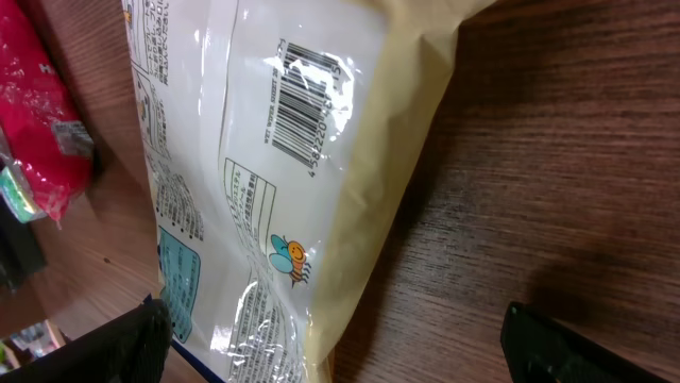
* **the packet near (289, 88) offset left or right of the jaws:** Left 0.011 meters.
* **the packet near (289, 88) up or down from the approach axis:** Up.
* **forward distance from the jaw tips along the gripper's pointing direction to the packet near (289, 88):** 0.010 meters.
